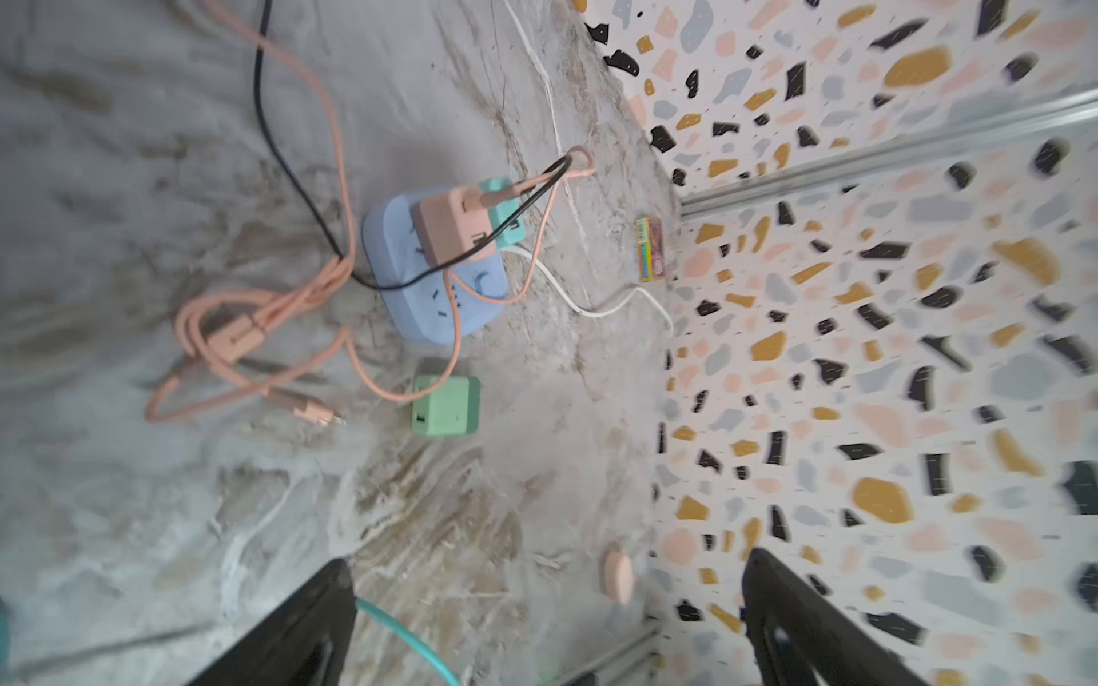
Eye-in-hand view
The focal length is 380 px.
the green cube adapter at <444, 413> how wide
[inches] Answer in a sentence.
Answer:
The green cube adapter at <444, 413> has a width of 1.9 in.
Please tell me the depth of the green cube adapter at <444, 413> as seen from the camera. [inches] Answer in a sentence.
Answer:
The distance from the camera to the green cube adapter at <444, 413> is 10.9 in.
